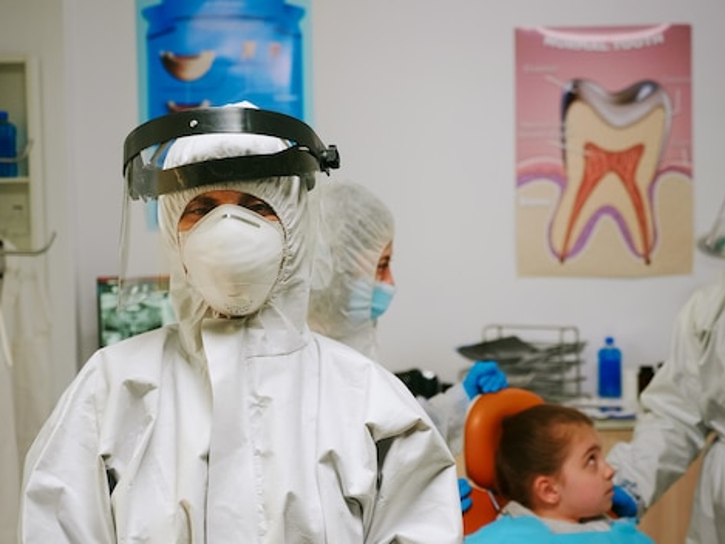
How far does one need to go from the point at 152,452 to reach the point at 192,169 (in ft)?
1.43

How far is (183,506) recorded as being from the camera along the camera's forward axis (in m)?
1.34

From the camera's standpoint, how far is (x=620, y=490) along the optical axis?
91.1 inches

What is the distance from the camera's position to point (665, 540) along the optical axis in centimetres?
334

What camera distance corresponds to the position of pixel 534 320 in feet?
12.2

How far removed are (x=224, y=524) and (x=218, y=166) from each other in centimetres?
54

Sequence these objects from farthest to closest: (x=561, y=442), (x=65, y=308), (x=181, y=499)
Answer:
(x=65, y=308)
(x=561, y=442)
(x=181, y=499)

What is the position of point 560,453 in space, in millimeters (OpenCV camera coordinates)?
(467, 429, 2169)

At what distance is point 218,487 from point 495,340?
2292 millimetres

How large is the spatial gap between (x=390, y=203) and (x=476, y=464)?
5.49 feet

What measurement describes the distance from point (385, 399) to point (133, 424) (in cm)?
39

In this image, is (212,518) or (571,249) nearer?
(212,518)

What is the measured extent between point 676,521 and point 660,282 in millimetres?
945

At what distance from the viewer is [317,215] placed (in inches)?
66.8

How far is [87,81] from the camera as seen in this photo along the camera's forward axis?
11.8 ft

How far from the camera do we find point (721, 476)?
2.50 metres

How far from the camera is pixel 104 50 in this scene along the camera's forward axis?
359cm

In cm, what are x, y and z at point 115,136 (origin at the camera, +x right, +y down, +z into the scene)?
(-97, -53, 360)

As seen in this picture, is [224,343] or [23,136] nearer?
[224,343]

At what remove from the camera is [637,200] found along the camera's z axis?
369 centimetres

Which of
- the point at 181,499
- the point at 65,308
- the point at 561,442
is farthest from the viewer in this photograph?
the point at 65,308

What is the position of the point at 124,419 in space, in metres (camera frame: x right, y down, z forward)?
(-0.36, 0.22, 1.40)

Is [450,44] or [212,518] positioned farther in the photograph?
[450,44]
